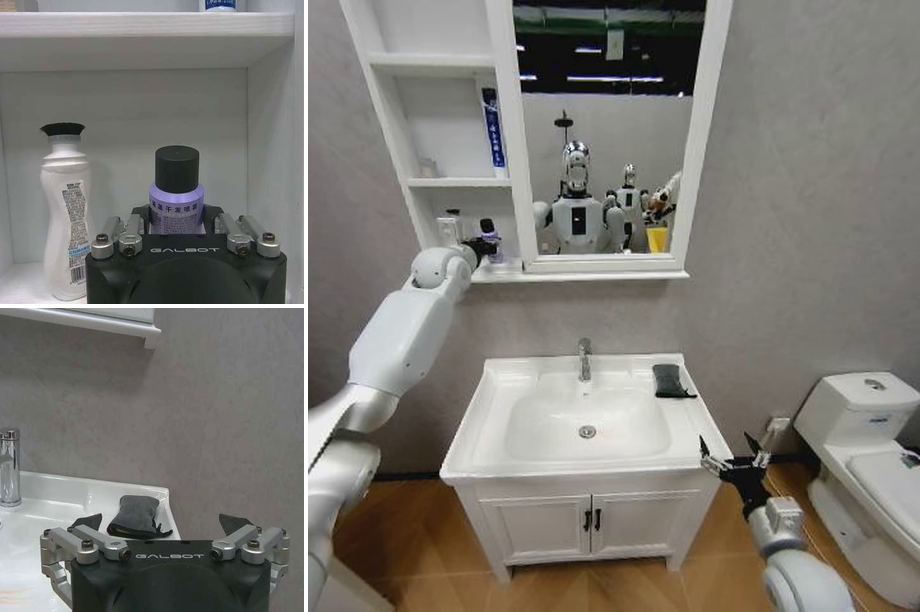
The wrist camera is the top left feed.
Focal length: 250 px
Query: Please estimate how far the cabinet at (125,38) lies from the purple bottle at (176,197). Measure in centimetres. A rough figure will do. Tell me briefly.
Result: The straight-line distance between the cabinet at (125,38) and the purple bottle at (176,197) is 12 centimetres.
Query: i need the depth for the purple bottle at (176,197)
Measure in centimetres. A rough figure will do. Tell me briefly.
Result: Looking through the camera, the purple bottle at (176,197) is about 20 centimetres away.
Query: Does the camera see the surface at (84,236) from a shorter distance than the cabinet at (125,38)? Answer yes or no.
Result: no
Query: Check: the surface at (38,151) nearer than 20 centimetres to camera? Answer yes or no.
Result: no
